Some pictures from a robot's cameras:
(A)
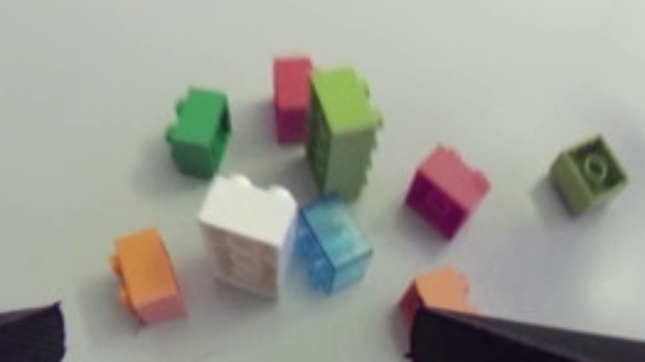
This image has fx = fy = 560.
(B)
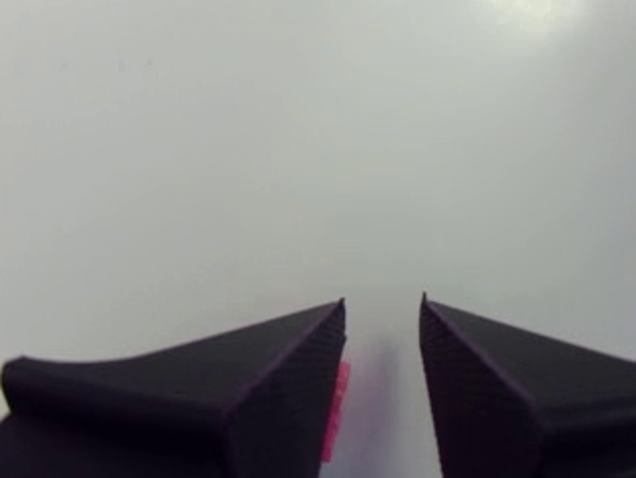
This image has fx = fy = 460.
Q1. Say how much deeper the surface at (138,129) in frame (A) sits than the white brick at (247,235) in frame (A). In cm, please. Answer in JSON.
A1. {"result_cm": 9.2}

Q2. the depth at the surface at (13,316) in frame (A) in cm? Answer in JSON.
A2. {"result_cm": 8.6}

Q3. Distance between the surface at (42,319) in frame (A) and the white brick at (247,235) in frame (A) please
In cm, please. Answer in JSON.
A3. {"result_cm": 10.1}

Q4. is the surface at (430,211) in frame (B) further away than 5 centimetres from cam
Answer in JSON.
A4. {"result": true}

